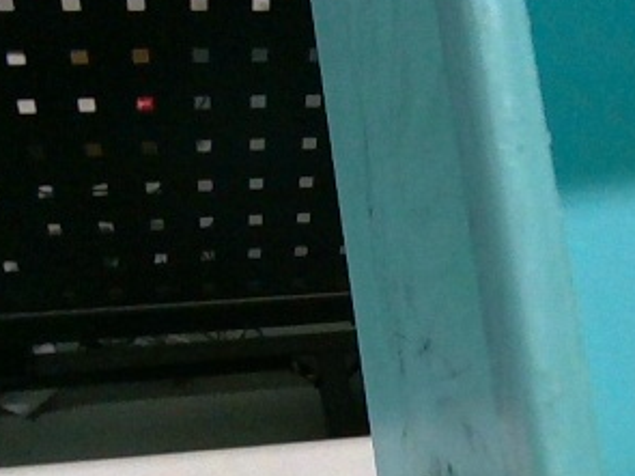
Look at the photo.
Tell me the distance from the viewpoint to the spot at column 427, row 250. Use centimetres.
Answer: about 8.4cm
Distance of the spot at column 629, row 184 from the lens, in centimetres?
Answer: about 16.0cm
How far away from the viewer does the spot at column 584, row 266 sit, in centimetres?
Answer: about 14.9cm
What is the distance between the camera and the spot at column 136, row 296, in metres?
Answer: about 0.699m
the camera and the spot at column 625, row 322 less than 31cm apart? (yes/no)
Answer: yes
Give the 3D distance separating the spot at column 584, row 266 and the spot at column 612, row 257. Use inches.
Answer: about 0.3in
